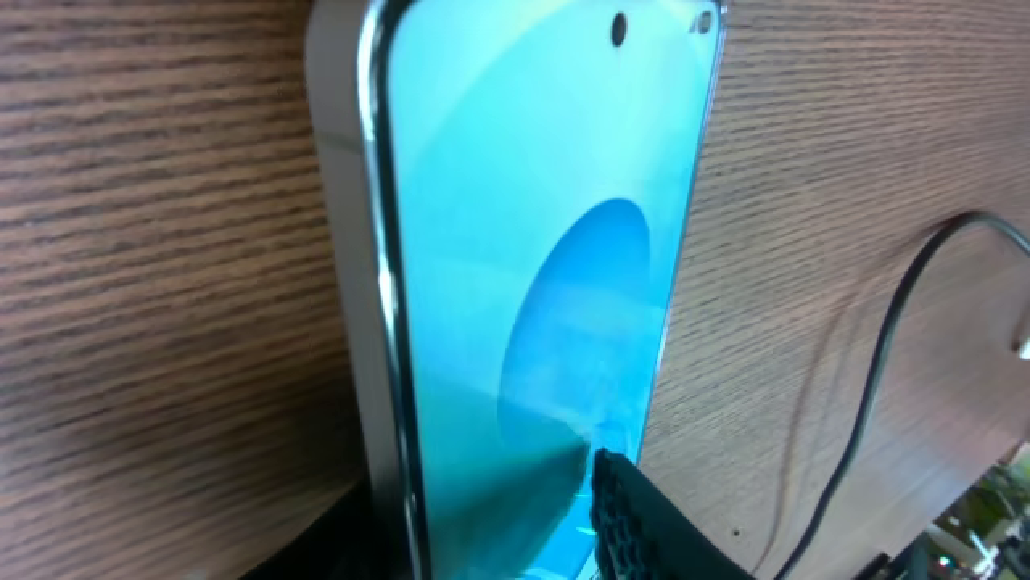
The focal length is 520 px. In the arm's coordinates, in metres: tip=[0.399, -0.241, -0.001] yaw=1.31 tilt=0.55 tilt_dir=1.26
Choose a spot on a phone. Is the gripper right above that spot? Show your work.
Phone: at (535, 99)
Spot straight below the gripper: (510, 477)
Error right in the image: about 0.001 m
Error up in the image: about 0.066 m
Image right, in the arm's axes = (cos(yaw), sin(yaw)) = (cos(1.31), sin(1.31)) = (0.258, 0.966)
Image up, in the arm's axes = (-sin(yaw), cos(yaw)) = (-0.966, 0.258)
Move = error right * image right + error up * image up = 0.001 * (0.258, 0.966) + 0.066 * (-0.966, 0.258) = (-0.063, 0.018) m
New position = tip + move = (0.399, -0.241) + (-0.063, 0.018) = (0.336, -0.223) m
Distance to move = sqrt((-0.063)^2 + 0.018^2) = 0.066 m
Lined up (within 0.02 m)? 0.066 >= 0.02, so no
